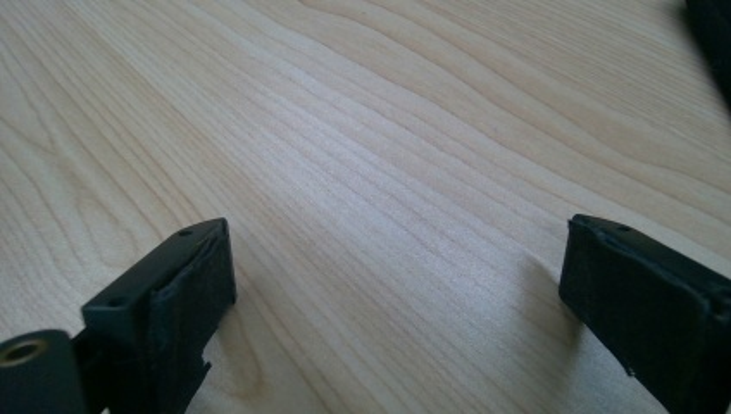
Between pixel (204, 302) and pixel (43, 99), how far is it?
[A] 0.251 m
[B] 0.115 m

[B] 0.115 m

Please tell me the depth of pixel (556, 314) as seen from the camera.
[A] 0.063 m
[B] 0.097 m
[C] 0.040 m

[B] 0.097 m

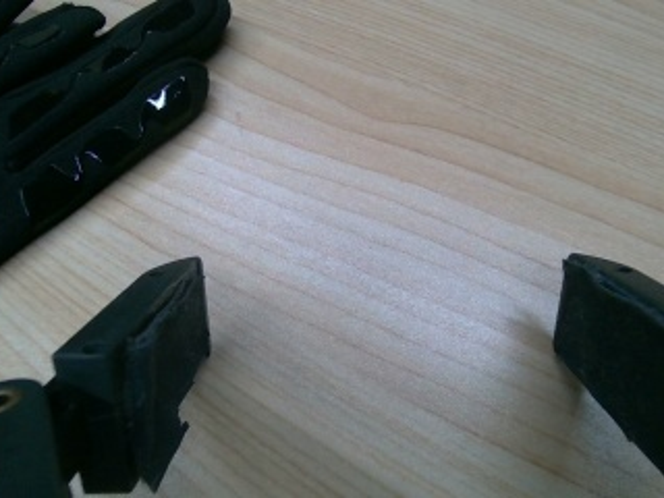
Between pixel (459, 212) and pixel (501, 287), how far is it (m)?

0.023 m

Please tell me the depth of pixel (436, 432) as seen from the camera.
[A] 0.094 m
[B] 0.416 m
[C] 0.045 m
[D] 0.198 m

[A] 0.094 m

